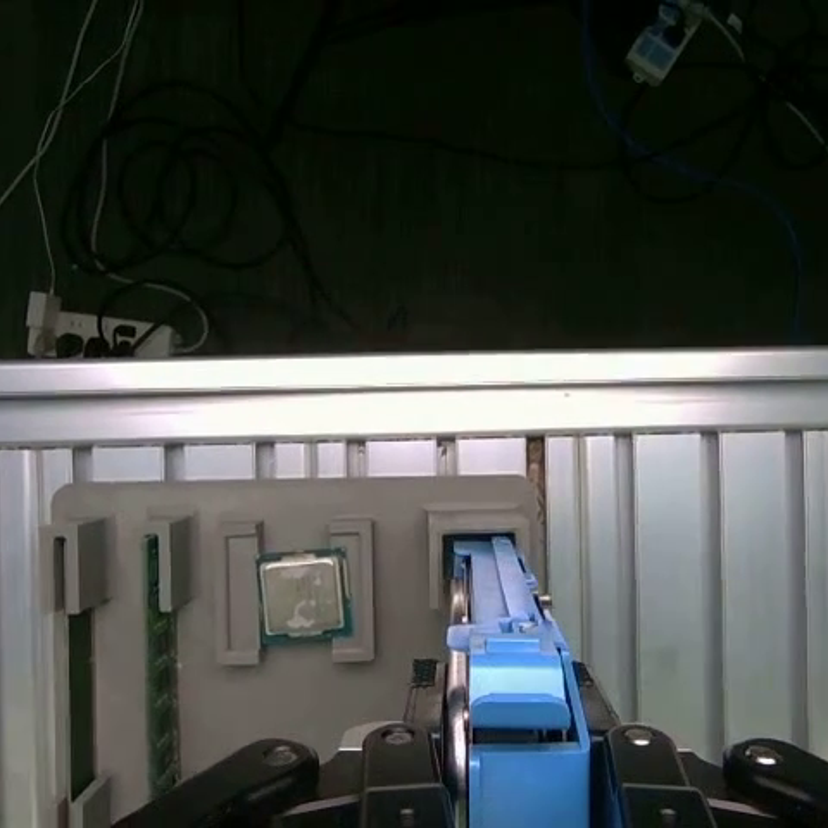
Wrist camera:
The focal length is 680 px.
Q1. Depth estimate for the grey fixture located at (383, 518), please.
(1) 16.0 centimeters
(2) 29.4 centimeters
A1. (2) 29.4 centimeters

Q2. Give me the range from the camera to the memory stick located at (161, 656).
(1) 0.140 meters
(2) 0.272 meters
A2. (2) 0.272 meters

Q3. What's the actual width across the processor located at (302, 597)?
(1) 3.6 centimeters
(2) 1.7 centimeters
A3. (1) 3.6 centimeters

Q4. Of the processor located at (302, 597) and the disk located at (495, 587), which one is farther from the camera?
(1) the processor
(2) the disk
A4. (1) the processor

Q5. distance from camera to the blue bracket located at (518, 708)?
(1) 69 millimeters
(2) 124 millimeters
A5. (2) 124 millimeters

